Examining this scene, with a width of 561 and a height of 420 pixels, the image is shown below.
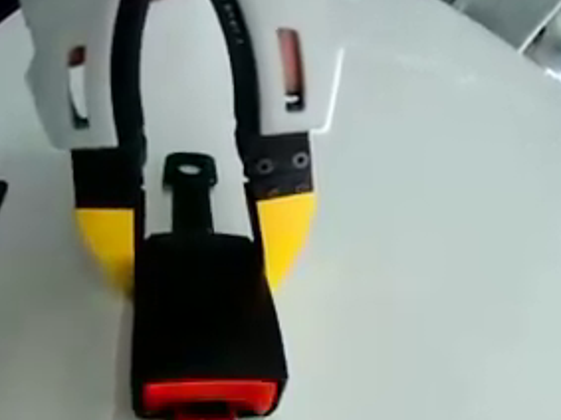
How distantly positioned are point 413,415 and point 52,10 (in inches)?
7.60

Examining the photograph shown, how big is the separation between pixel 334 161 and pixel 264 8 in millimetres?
166

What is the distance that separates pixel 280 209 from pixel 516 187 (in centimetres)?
27.9

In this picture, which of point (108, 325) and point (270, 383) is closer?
point (270, 383)

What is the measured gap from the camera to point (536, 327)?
21.1cm

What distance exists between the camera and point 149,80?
1.056ft

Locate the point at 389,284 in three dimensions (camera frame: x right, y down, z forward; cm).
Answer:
(5.5, 3.5, 20.3)

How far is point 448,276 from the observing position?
22.0 centimetres

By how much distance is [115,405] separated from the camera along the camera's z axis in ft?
0.421

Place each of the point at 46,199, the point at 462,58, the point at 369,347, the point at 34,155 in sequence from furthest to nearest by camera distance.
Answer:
the point at 462,58, the point at 34,155, the point at 46,199, the point at 369,347

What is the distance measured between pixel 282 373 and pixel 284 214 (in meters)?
0.055

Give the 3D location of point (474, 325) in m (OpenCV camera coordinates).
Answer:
(0.104, 0.053, 0.198)

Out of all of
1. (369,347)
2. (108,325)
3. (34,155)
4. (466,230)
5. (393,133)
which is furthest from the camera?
(393,133)

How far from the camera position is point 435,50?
62.0 centimetres

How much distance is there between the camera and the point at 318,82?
0.429ft

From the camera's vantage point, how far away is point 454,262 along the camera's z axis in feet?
0.755

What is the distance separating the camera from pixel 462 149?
0.348m

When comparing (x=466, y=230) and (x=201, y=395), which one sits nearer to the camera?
(x=201, y=395)

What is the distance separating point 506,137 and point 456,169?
0.515 ft

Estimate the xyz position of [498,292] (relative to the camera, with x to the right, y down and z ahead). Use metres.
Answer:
(0.131, 0.039, 0.223)

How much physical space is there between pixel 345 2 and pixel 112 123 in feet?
2.463

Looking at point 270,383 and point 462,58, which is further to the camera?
point 462,58

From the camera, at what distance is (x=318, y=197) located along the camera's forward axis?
0.242m
